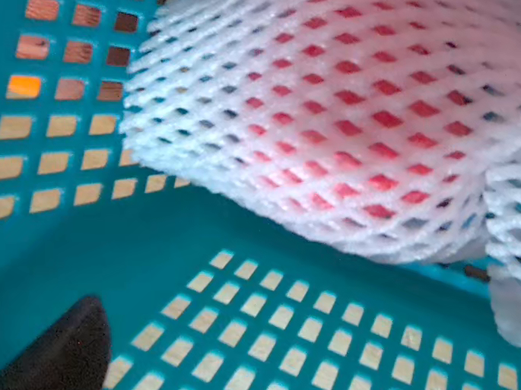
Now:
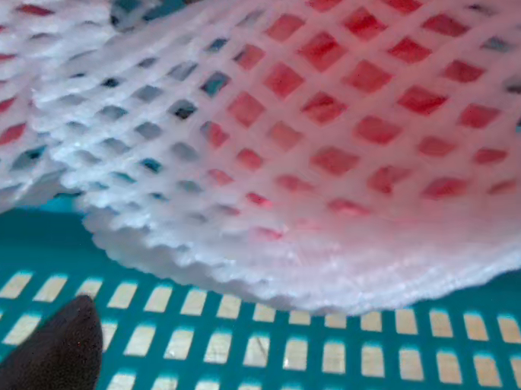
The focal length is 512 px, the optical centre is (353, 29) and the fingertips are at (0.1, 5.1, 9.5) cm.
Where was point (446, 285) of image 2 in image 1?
out of view
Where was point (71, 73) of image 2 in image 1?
[514, 159]
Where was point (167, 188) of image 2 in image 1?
out of view
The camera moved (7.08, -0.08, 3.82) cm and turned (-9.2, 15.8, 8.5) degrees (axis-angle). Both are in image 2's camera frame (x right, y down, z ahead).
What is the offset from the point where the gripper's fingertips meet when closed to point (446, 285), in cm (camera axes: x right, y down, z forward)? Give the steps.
In image 1: out of view, so can't triangulate
Depth by eye ≈ 10.6 cm
Right of the camera ≈ 1.9 cm
Down from the camera ≈ 5.0 cm
Offset = (right, down, depth) - fingertips = (1.9, 5.0, 10.6) - (0.1, 5.1, 9.5) = (1.8, -0.1, 1.1) cm
Would the fingertips close on that exact spot? maybe
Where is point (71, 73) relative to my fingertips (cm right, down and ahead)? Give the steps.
In image 1: (514, 159)
Lens distortion: small
Corrected for the turn = (514, 159) rotated by (9.2, -15.8, -8.5) degrees = (376, 57)
Disparity in x = 376 - 71 = 305 px
Pixels from centre = 376 - 353 = 23 px
Depth = (focal length × move right - pixels from centre × move ahead) / disparity = (512 × 7.08 - 23 × 3.82) / 305 = (3624.96 - 87.86) / 305 = 3537.1 / 305 = 11.6 cm
Right of the camera = (x - centre x) × depth / focal length = (71 - 353) × 11.6 / 512 = -6.4 cm
Down from the camera = (y - centre y) × depth / focal length = (73 - 29) × 11.6 / 512 = 1.0 cm
Offset = (right, down, depth) - fingertips = (-6.4, 1.0, 11.6) - (0.1, 5.1, 9.5) = (-6.5, -4.1, 2.1) cm
Would the fingertips close on that exact spot? no
